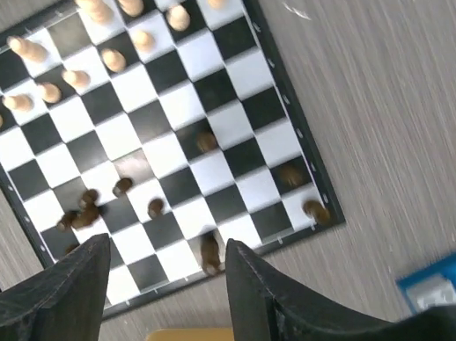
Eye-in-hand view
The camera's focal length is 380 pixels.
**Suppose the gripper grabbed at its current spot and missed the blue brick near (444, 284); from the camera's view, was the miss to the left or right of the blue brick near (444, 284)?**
left

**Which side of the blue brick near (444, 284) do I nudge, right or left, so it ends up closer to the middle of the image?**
right

